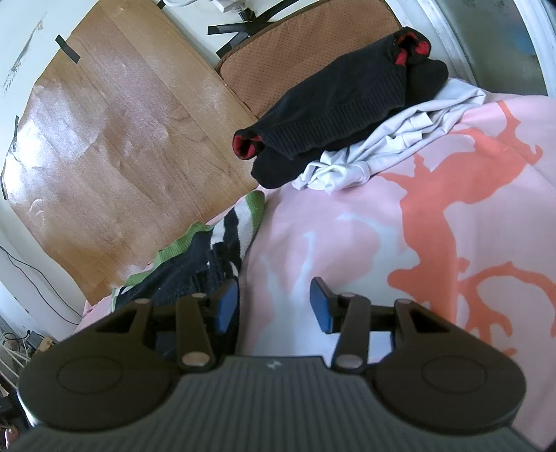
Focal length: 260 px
Measured from the camera, the farther of the surface at (103,185) and the surface at (427,335) is the surface at (103,185).
The depth of the surface at (162,207) is 16.1 inches.
As for the surface at (297,38) and the surface at (314,154), the farther away is the surface at (297,38).
